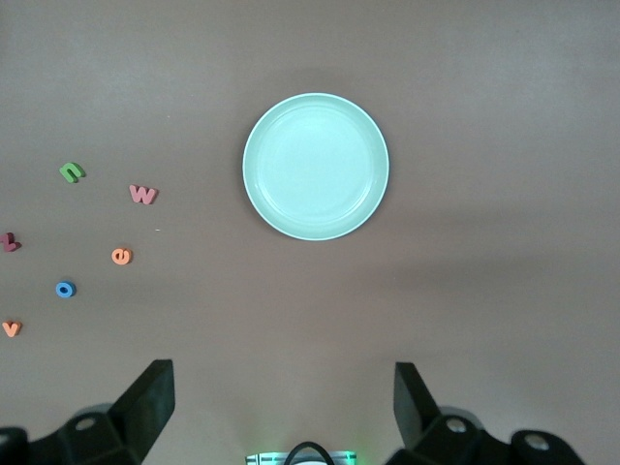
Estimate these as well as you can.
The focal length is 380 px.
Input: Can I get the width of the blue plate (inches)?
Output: Approx. 7.8 inches
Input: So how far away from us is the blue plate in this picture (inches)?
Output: Approx. 20.6 inches
